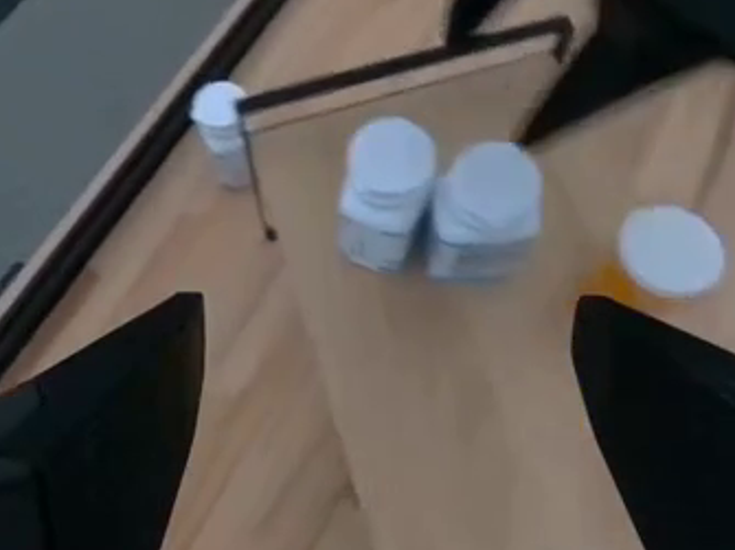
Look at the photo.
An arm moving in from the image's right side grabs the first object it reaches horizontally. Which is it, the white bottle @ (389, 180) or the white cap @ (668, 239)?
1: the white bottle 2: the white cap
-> 2: the white cap
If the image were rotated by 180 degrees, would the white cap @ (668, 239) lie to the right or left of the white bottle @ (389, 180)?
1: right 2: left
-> 2: left
